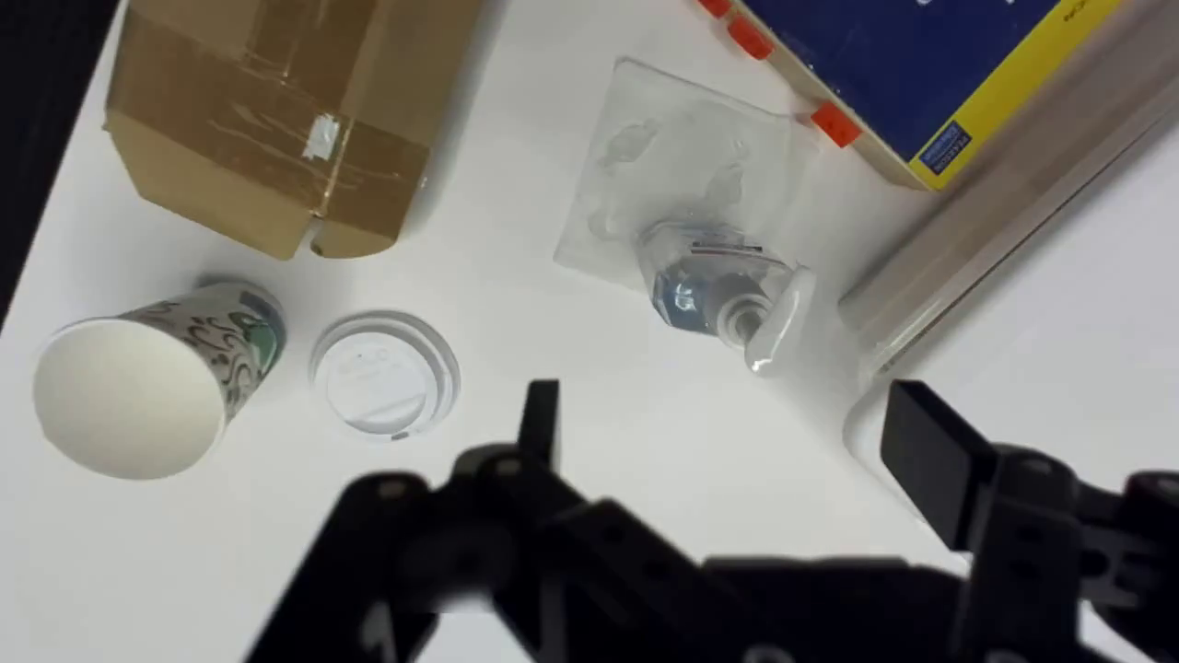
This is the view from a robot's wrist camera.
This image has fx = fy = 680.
[request] Teleop here, how wide is the white lid at (382, 360) so I can set the jaws?
[reply] about 81 mm
[request] Looking at this photo, what's the depth of the white lid at (382, 360)?
[reply] about 412 mm
